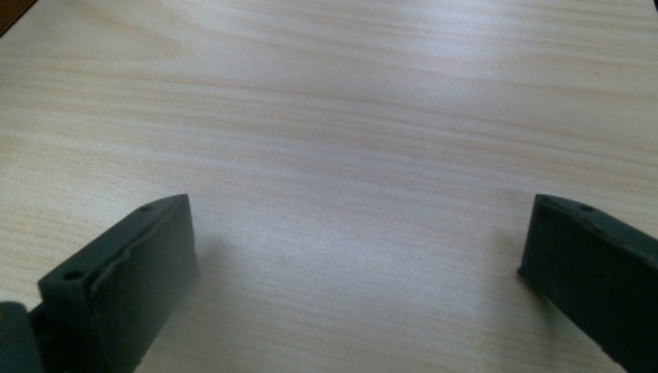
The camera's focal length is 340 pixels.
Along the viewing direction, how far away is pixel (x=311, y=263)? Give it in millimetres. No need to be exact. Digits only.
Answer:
99
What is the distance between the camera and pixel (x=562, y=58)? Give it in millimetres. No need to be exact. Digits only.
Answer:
132
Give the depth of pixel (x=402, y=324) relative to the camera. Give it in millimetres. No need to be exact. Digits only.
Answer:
91
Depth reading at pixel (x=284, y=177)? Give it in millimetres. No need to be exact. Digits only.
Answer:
110
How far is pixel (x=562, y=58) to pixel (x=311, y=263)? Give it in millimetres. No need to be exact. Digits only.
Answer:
126
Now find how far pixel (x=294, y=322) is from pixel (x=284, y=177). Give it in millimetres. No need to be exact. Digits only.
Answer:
44
